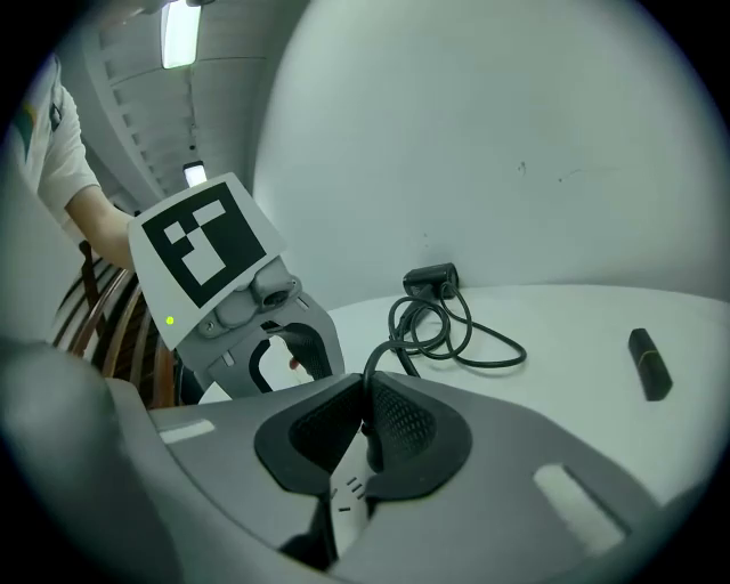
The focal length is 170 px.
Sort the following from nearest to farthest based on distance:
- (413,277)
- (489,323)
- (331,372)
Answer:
(331,372) → (489,323) → (413,277)

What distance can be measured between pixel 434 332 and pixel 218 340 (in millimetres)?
272

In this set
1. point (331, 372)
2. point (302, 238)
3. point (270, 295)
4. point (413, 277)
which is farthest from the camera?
point (302, 238)

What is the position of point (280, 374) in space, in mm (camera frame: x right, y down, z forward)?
(-175, 174, 300)

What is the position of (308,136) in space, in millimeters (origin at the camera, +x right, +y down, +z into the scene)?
(-254, -652, 574)

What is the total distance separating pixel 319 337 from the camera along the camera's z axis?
0.15m

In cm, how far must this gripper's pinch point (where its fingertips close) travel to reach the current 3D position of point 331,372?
5.8

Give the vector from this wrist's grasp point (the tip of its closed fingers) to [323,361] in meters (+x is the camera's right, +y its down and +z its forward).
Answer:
(-0.034, 0.016, 0.044)

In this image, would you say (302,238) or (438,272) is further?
(302,238)

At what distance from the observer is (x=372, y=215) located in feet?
1.67

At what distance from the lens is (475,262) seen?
1.092ft

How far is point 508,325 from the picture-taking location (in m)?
0.20

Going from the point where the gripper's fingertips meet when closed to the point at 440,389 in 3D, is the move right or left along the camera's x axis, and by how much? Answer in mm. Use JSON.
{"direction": "right", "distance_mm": 43}

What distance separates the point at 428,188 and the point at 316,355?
0.39 meters

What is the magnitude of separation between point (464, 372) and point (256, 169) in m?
2.28

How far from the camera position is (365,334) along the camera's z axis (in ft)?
1.13

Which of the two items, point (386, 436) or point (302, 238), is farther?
point (302, 238)

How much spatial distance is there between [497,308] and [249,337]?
330 mm

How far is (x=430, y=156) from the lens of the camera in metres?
0.30

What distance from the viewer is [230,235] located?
78 mm

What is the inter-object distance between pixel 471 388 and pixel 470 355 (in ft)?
0.18

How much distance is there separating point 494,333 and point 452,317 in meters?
0.09

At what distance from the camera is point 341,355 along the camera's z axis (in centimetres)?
16.3

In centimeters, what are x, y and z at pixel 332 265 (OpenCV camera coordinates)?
(-17.7, -11.4, 85.2)

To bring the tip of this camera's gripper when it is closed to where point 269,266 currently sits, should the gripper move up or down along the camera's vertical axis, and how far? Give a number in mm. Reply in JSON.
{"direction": "up", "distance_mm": 67}

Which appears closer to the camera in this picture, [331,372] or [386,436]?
[386,436]

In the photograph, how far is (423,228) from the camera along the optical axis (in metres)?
0.40
